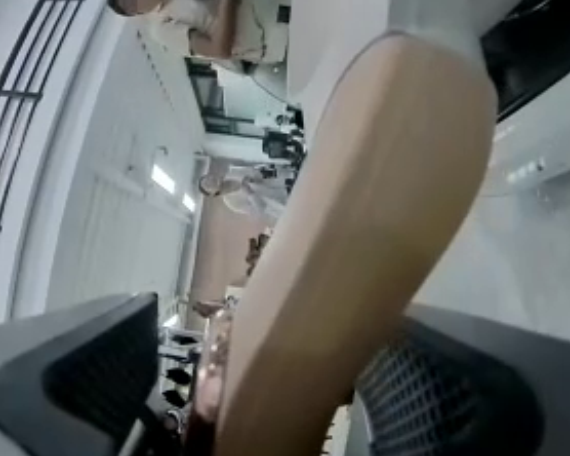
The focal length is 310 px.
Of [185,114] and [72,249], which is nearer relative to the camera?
[72,249]

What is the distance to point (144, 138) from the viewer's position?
3.869m

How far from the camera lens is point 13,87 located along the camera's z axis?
7.091 ft

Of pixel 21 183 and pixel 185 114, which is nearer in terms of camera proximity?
pixel 21 183

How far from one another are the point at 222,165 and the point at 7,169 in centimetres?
270.5

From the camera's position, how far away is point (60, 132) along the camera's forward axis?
211.3cm

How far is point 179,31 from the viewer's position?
1107mm

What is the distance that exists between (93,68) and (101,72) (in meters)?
0.106

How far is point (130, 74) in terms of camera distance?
3.223 metres

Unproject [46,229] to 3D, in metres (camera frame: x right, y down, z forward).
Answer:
(-1.865, 0.098, 2.064)

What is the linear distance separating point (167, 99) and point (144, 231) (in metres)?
1.947

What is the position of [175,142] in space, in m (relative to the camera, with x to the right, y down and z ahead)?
(-1.574, -1.183, 4.126)

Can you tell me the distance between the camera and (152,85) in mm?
3871

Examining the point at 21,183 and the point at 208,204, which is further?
the point at 208,204

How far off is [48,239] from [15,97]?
152.8 centimetres

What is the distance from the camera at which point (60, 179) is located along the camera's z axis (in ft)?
6.880

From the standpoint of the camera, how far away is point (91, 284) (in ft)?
10.895
